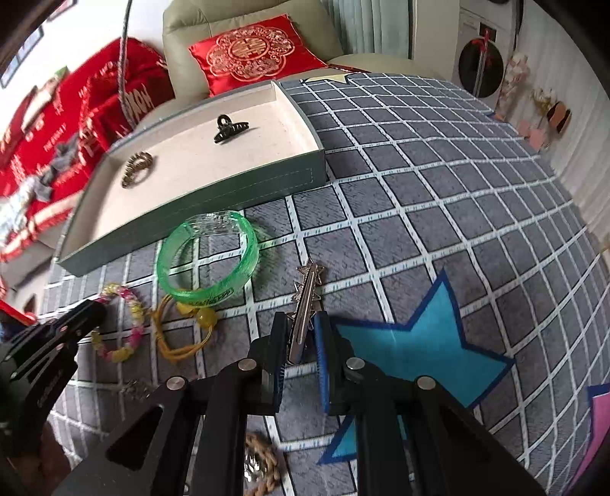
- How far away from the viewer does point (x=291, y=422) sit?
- About 10.5 centimetres.
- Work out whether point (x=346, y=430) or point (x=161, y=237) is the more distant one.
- Farther: point (x=161, y=237)
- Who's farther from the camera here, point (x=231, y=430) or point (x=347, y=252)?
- The farther one is point (x=347, y=252).
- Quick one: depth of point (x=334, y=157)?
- Roughly 20.0 centimetres.
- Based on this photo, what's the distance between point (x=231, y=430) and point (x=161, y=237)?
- Around 17.9 centimetres.
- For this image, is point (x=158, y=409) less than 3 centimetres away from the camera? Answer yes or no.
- No
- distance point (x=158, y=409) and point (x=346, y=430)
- 9.6 centimetres or so.
